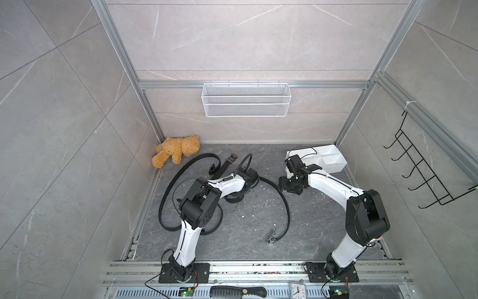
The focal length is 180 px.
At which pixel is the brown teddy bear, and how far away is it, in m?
(187, 146), 1.081 m
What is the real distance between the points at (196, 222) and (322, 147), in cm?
89.3
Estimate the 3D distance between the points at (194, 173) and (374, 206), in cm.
87.7
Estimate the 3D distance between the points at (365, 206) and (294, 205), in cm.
44.1
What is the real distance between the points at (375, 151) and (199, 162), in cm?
98.9
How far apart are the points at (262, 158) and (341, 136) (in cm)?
55.3
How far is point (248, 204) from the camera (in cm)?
95.1
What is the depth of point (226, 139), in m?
1.249
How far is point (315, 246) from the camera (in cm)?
82.5
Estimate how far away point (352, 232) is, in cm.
50.6
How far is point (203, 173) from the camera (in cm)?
108.1
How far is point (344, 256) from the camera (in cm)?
60.3
